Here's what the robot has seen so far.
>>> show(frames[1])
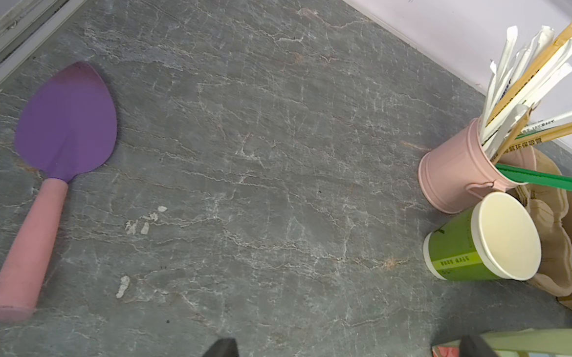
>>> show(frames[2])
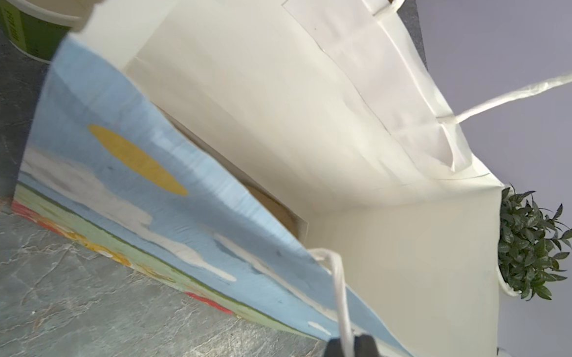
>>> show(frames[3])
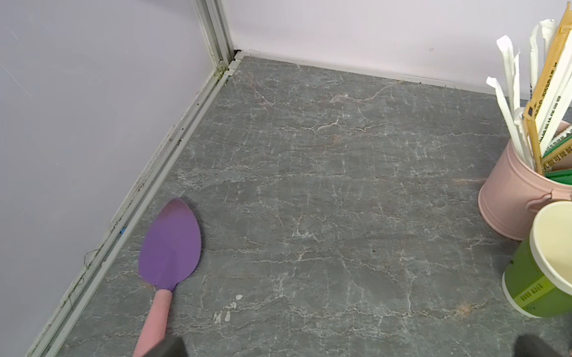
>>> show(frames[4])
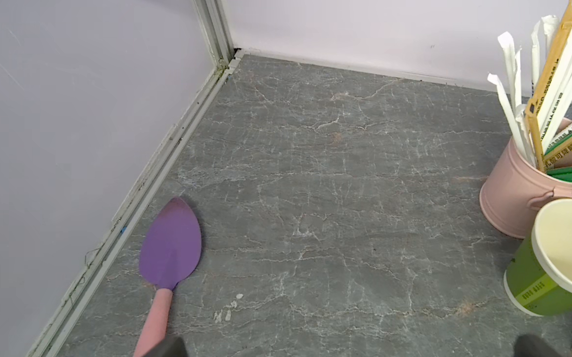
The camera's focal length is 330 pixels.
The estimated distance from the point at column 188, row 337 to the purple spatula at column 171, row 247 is 10 centimeters.
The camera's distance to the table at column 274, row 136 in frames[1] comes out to 40 centimeters.
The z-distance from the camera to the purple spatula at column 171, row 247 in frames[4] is 43 centimeters.
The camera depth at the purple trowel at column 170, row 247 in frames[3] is 44 centimeters.
